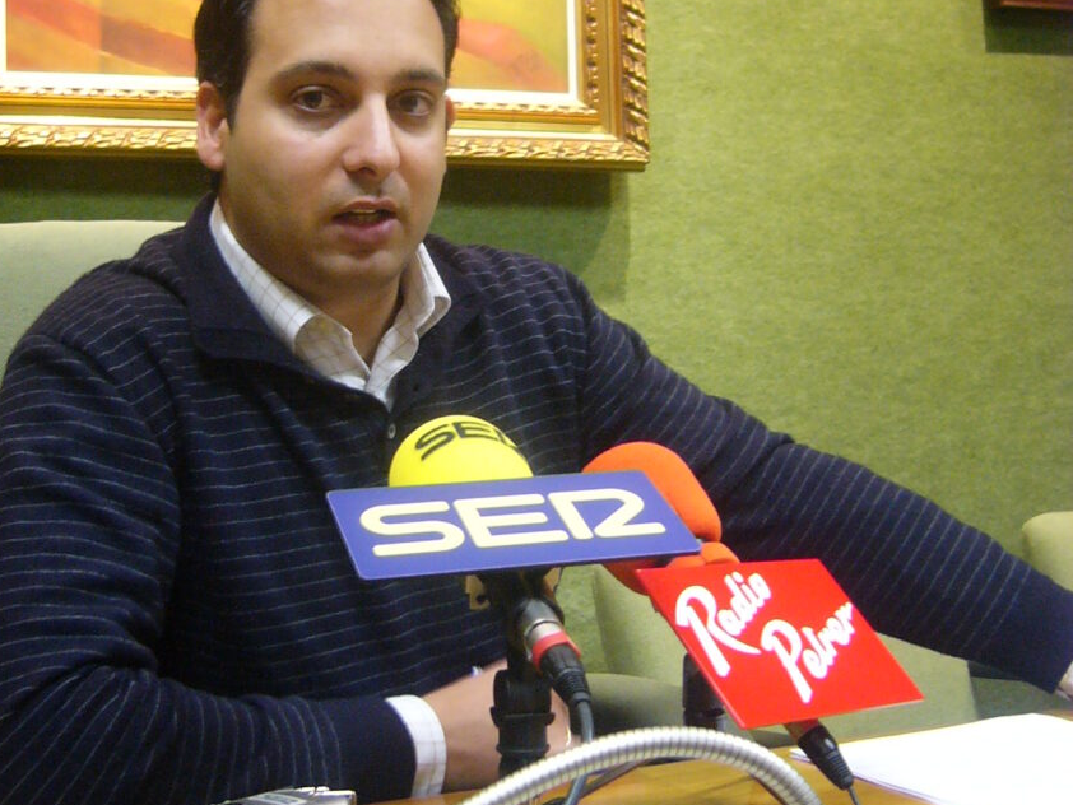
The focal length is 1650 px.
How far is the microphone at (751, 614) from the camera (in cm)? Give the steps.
Opposite edges: (587, 466), (851, 786)
True size across the line of sight ≈ 26.7 cm
Size in the image = √((851 - 587)² + (786 - 466)²) = 415 px
Distance from the camera = focal length × true size / size in the image = 1650 × 26.7 / 415 = 106.2 cm
